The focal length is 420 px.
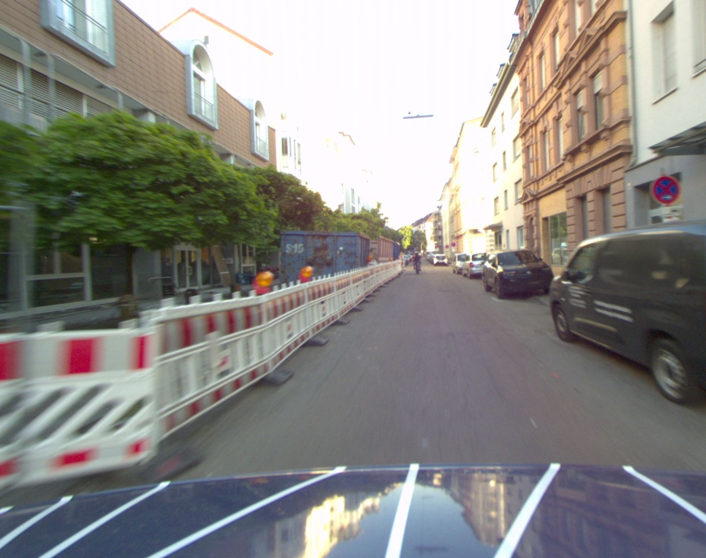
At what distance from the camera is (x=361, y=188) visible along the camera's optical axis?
7739 centimetres

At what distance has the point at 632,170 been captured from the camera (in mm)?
10146

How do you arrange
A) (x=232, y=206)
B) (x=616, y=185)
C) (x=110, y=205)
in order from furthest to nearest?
1. (x=616, y=185)
2. (x=232, y=206)
3. (x=110, y=205)

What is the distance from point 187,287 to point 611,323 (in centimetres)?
2260

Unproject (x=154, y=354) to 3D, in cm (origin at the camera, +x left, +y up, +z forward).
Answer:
(150, -57, 356)

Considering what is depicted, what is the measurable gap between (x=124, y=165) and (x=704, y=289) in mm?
8798

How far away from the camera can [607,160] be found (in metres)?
11.0

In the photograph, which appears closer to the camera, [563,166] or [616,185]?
[616,185]

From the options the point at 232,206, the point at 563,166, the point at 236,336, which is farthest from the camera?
the point at 563,166

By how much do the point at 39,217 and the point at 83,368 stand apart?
5575 millimetres

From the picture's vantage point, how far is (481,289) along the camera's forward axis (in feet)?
58.9

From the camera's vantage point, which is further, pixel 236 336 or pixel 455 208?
pixel 455 208

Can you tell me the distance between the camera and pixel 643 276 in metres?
3.96

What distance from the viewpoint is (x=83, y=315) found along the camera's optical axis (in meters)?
14.5

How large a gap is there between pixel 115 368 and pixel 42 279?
44.7ft

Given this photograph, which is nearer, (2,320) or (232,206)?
(232,206)

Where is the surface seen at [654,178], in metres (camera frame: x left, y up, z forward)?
(-7.19, 2.37, 8.76)

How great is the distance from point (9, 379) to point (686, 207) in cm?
1026

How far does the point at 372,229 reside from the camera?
121ft

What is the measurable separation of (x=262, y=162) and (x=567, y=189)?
68.4 ft

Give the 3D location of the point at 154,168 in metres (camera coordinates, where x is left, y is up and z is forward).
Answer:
(3.70, 2.13, 8.54)

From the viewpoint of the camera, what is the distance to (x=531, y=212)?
20.4 meters

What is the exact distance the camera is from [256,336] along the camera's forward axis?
528 cm
